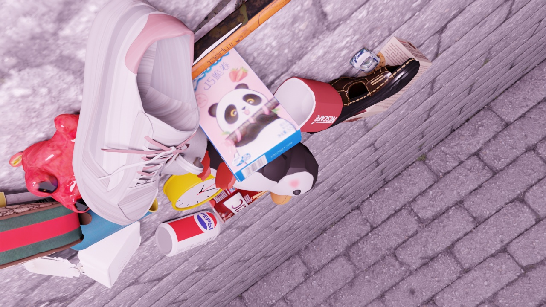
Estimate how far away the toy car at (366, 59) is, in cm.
73.9
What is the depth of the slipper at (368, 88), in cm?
75.2
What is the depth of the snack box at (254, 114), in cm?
44.8
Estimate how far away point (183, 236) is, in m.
0.81
